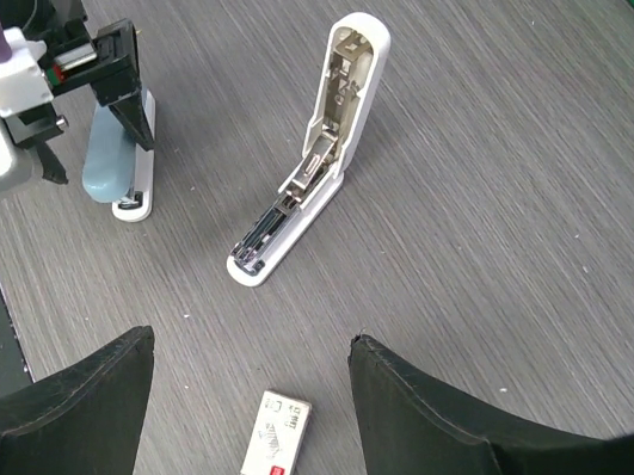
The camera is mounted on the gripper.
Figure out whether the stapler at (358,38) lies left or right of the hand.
Right

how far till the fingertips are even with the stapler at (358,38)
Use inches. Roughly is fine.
6 inches

